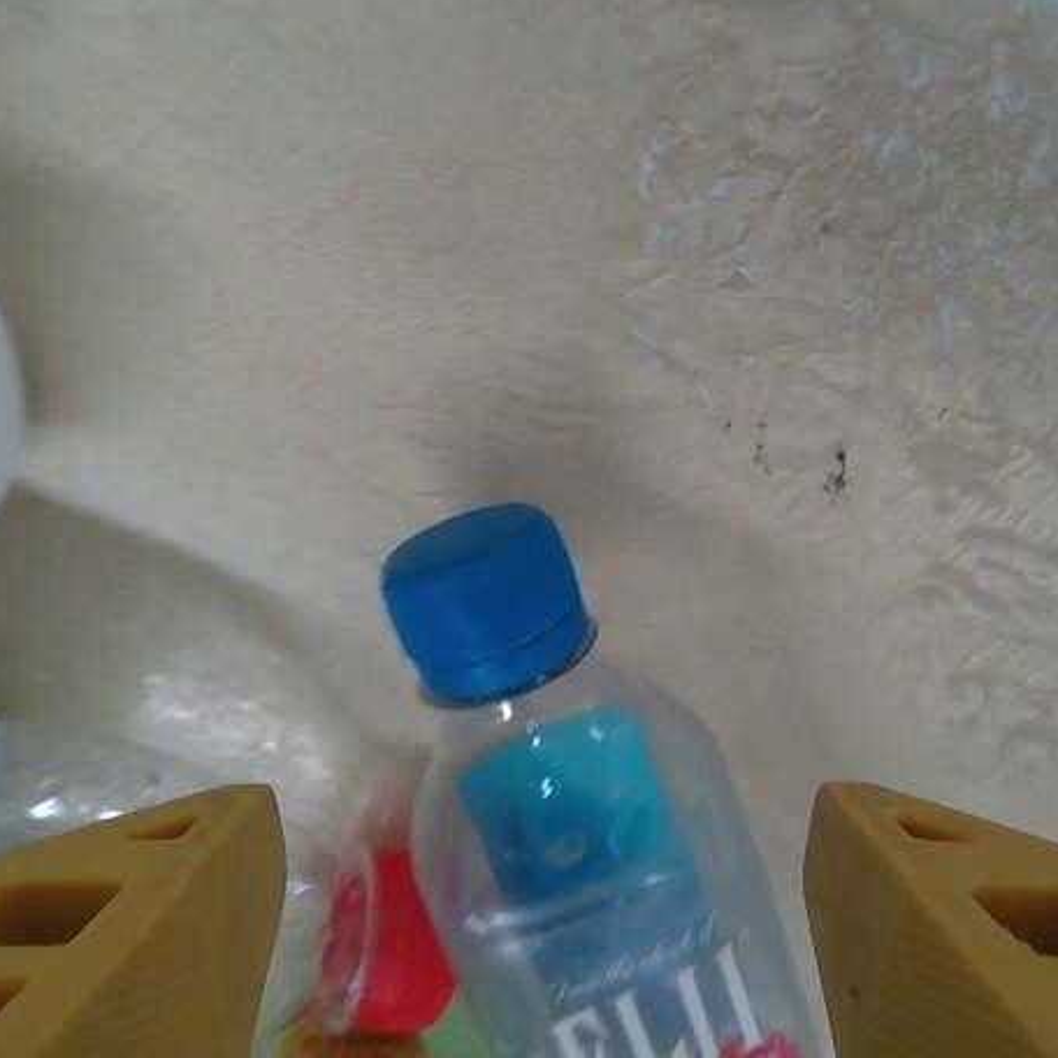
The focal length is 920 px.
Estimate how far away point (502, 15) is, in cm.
15.1
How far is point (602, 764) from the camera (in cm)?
13.8
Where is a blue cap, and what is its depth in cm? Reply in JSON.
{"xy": [481, 588], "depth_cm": 13.6}
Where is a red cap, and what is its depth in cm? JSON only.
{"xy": [383, 952], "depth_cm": 16.5}
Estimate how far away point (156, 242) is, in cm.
15.5
